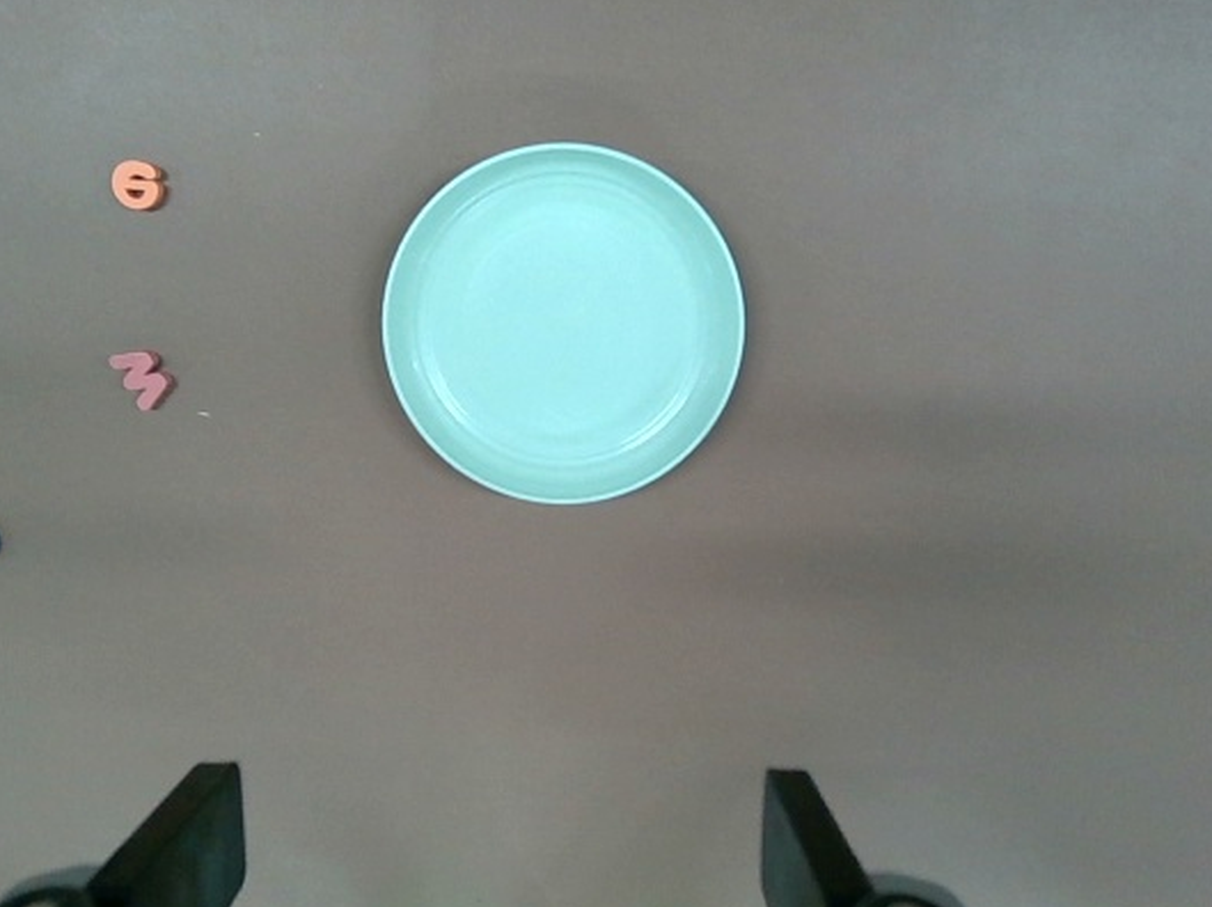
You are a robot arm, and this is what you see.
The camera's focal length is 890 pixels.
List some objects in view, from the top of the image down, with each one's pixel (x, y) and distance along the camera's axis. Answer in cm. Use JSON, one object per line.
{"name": "orange number magnet", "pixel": [138, 184], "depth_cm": 48.2}
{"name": "light turquoise plate", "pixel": [564, 324], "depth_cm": 50.6}
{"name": "pink number magnet", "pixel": [152, 385], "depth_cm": 51.7}

